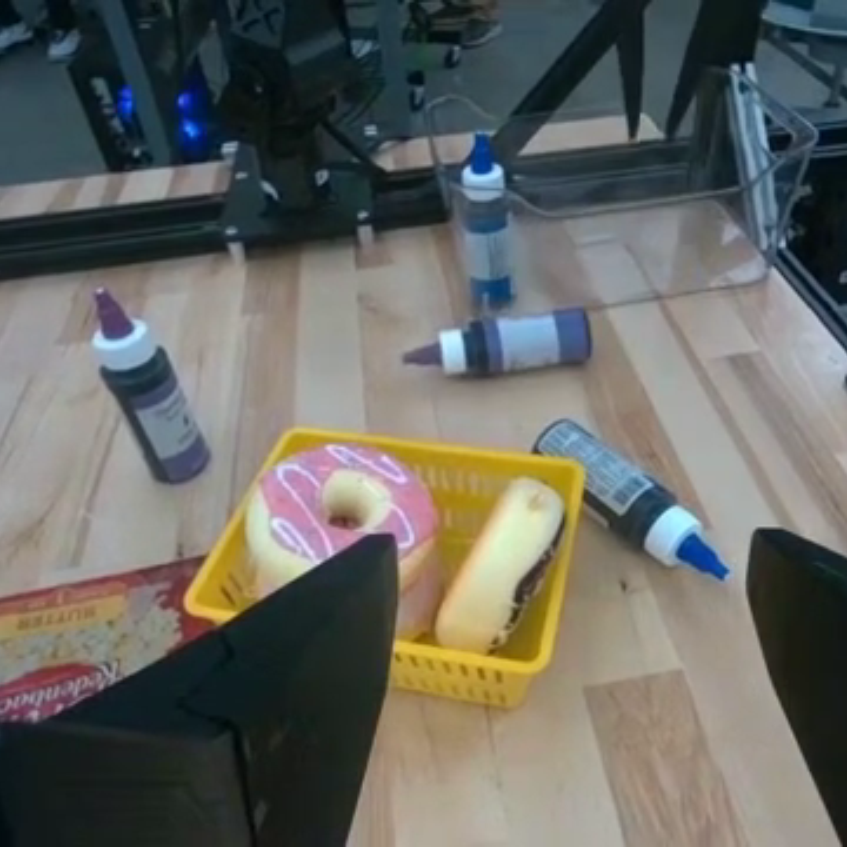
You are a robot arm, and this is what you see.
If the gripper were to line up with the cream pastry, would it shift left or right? left
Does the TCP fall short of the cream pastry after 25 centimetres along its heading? No.
